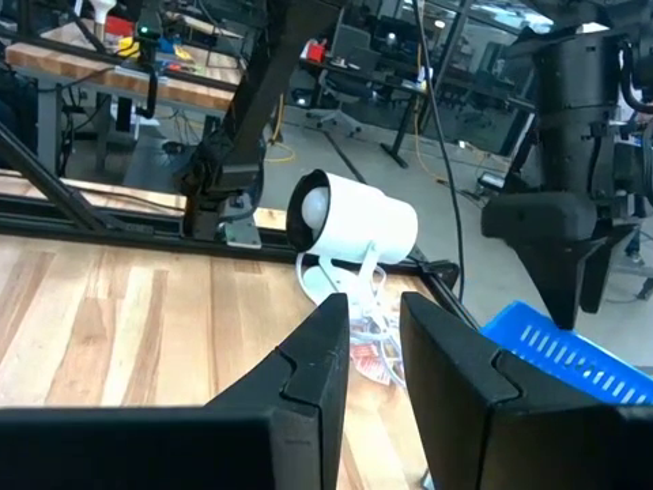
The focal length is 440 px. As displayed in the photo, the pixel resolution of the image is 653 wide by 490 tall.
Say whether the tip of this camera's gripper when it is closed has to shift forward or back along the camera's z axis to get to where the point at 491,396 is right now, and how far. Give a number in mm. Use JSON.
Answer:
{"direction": "back", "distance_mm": 48}

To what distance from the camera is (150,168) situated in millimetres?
2495

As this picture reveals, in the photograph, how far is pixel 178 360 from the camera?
1.509 ft

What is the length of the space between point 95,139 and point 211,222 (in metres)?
2.382

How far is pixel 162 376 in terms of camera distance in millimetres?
438

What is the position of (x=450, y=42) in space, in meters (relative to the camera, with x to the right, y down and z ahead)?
(1.295, -2.099, 4.534)

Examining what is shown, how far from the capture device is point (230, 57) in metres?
2.041

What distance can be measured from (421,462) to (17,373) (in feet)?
1.243

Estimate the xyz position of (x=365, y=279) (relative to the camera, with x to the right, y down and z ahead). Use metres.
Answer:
(0.052, 0.046, 0.588)

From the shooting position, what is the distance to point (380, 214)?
56.2 centimetres

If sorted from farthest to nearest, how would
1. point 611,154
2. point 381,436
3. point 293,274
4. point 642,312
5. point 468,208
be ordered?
point 468,208 > point 642,312 > point 293,274 > point 381,436 > point 611,154

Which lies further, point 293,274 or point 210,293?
point 293,274

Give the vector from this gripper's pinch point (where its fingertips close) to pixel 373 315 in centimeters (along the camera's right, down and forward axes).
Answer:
(4.0, 6.3, 40.7)

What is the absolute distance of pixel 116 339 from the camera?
46.2cm

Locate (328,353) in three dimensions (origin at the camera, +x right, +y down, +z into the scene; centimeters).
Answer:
(0.0, 1.8, 7.4)

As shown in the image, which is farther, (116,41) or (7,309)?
(116,41)

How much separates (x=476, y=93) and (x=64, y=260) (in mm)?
4969

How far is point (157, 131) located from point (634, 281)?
149.07 inches

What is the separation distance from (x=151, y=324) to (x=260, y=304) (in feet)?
0.453

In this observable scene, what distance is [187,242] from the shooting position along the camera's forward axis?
24.95 inches

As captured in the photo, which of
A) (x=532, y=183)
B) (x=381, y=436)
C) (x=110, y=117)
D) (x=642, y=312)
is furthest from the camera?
(x=642, y=312)

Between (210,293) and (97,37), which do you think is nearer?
(210,293)

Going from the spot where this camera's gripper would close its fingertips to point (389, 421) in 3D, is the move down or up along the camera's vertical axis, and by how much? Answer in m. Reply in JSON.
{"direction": "down", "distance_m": 0.167}

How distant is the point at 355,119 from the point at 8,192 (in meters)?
4.545

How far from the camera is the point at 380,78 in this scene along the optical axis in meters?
4.551

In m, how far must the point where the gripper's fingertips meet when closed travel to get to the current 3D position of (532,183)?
0.262

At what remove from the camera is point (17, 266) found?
51.8cm
